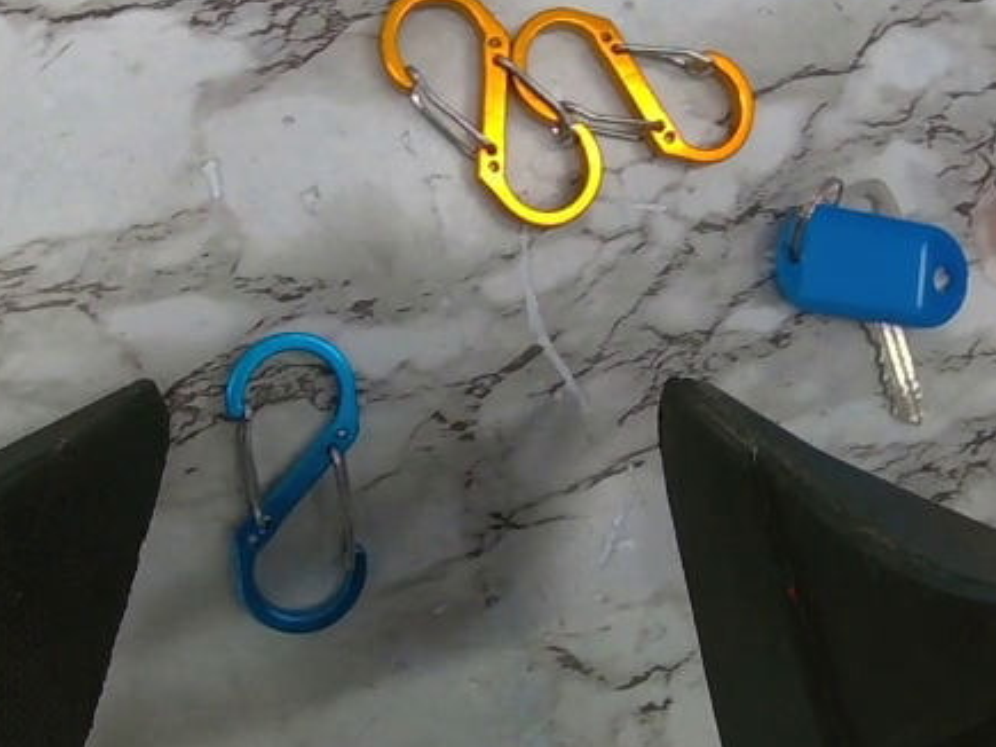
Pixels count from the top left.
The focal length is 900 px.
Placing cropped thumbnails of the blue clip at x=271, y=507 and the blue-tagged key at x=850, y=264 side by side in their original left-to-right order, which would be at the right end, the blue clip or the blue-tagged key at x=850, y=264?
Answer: The blue-tagged key.
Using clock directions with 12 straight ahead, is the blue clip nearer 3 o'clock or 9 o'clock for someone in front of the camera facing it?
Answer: 3 o'clock.
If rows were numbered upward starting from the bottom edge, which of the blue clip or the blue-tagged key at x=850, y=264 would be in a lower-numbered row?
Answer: The blue clip.
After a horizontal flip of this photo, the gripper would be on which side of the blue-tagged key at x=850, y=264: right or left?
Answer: Right.
